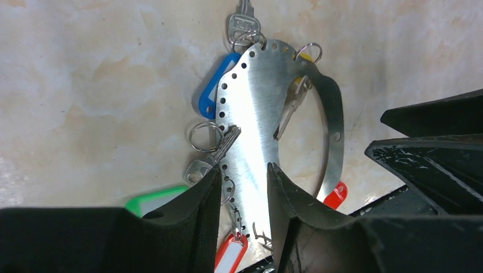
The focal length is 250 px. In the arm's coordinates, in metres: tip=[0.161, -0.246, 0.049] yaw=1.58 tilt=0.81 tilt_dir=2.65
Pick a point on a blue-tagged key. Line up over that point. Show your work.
Blue-tagged key: at (207, 104)
Where the gripper would land: (225, 156)
Error right in the picture ≈ -0.014 m
Error up in the picture ≈ 0.037 m
Picture right, in the arm's axes = (cos(yaw), sin(yaw)) = (cos(1.58), sin(1.58)) = (-0.009, 1.000)
Picture up, in the arm's axes = (-sin(yaw), cos(yaw)) = (-1.000, -0.009)
Move = error right * picture right + error up * picture up = -0.014 * (-0.009, 1.000) + 0.037 * (-1.000, -0.009) = (-0.037, -0.014) m
New position = tip + move = (0.161, -0.246) + (-0.037, -0.014) = (0.124, -0.260) m
Distance to move = sqrt((-0.037)^2 + (-0.014)^2) = 0.040 m
Lined up before moving (within 0.02 m)? 0.040 >= 0.02, so no
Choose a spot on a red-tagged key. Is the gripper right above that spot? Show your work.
Red-tagged key: at (230, 253)
Where the gripper would land: (225, 156)
Error right in the picture ≈ 0.004 m
Error up in the picture ≈ -0.083 m
Picture right, in the arm's axes = (cos(yaw), sin(yaw)) = (cos(1.58), sin(1.58)) = (-0.009, 1.000)
Picture up, in the arm's axes = (-sin(yaw), cos(yaw)) = (-1.000, -0.009)
Move = error right * picture right + error up * picture up = 0.004 * (-0.009, 1.000) + (-0.083) * (-1.000, -0.009) = (0.083, 0.005) m
New position = tip + move = (0.161, -0.246) + (0.083, 0.005) = (0.244, -0.241) m
Distance to move = sqrt(0.083^2 + 0.005^2) = 0.083 m
Lined up (within 0.02 m)? 0.083 >= 0.02, so no
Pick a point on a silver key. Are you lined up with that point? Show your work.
Silver key: at (200, 167)
Where the gripper would land: (225, 156)
Error right in the picture ≈ -0.020 m
Error up in the picture ≈ -0.005 m
Picture right, in the arm's axes = (cos(yaw), sin(yaw)) = (cos(1.58), sin(1.58)) = (-0.009, 1.000)
Picture up, in the arm's axes = (-sin(yaw), cos(yaw)) = (-1.000, -0.009)
Move = error right * picture right + error up * picture up = -0.020 * (-0.009, 1.000) + (-0.005) * (-1.000, -0.009) = (0.005, -0.020) m
New position = tip + move = (0.161, -0.246) + (0.005, -0.020) = (0.166, -0.266) m
Distance to move = sqrt(0.005^2 + (-0.020)^2) = 0.021 m
Lined up (within 0.02 m)? 0.021 >= 0.02, so no
